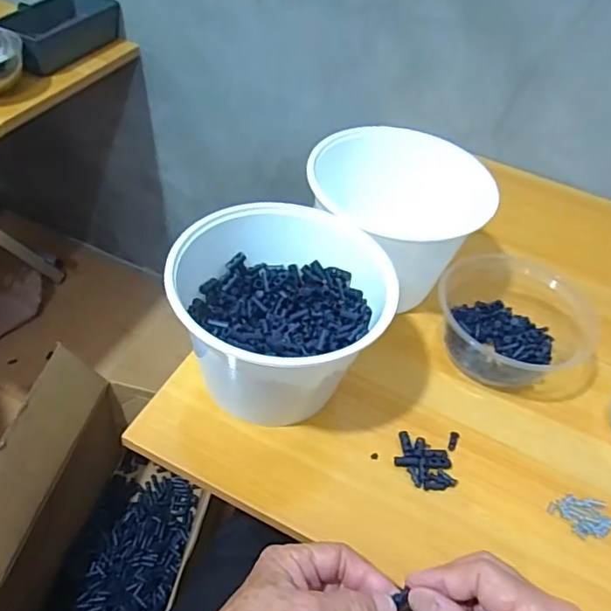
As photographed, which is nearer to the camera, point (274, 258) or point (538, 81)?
point (274, 258)

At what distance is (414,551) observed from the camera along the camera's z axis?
1.266 ft

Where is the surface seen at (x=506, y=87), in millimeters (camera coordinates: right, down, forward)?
(245, -262, 743)

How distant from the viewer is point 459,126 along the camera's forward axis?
2.591 ft

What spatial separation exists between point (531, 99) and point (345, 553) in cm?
62.5

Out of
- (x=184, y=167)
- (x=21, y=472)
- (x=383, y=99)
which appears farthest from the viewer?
(x=184, y=167)

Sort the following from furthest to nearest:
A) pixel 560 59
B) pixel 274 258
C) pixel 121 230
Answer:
1. pixel 121 230
2. pixel 560 59
3. pixel 274 258

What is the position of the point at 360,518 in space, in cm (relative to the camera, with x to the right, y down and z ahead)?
(4.2, 16.4, 40.2)

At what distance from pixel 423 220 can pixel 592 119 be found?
0.370m

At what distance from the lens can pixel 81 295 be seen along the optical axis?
3.921 feet

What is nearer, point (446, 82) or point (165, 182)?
point (446, 82)

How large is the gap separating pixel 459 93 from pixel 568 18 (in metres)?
0.135

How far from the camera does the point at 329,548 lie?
33.9 centimetres

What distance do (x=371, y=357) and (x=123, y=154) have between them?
2.595 ft

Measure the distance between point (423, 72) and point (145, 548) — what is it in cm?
77.8

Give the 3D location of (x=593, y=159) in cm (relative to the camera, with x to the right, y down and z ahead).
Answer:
(35.9, -17.7, 75.4)

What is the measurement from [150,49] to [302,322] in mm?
668

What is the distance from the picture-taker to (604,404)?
508 millimetres

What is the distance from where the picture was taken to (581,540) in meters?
0.412

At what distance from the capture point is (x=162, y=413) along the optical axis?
0.436 meters

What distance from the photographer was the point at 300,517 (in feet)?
1.295

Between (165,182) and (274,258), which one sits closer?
(274,258)

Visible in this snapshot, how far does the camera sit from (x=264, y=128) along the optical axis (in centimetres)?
91.9
